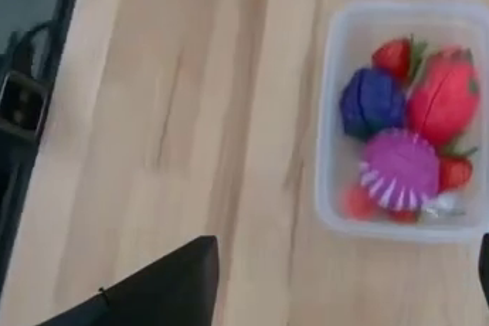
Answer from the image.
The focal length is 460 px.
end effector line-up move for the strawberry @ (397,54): right by 6.0 cm, up by 1.9 cm
